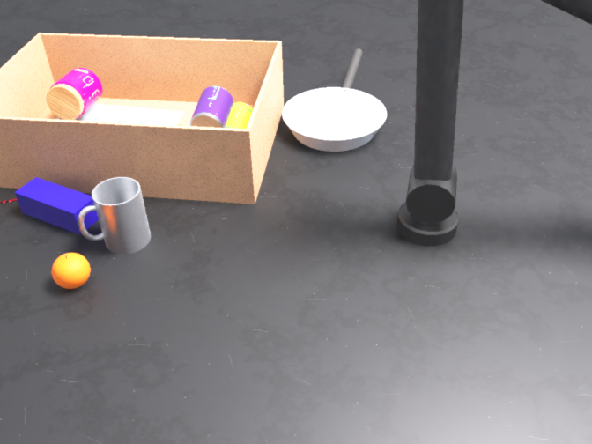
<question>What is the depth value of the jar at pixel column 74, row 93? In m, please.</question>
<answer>1.38</answer>
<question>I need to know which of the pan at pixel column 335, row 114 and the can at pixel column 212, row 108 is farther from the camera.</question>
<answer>pan</answer>
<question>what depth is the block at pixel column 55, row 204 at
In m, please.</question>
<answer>1.18</answer>
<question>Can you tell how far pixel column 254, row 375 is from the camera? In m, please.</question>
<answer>0.94</answer>
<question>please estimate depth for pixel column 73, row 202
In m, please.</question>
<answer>1.19</answer>
